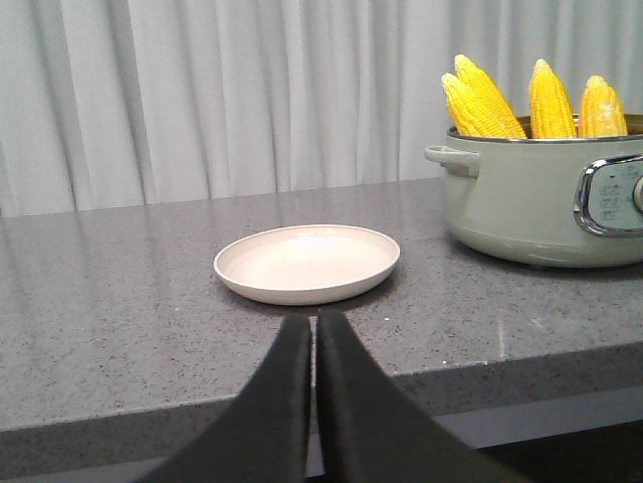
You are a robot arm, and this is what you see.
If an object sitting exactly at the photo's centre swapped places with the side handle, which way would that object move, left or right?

right

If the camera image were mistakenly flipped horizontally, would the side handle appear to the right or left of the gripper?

left

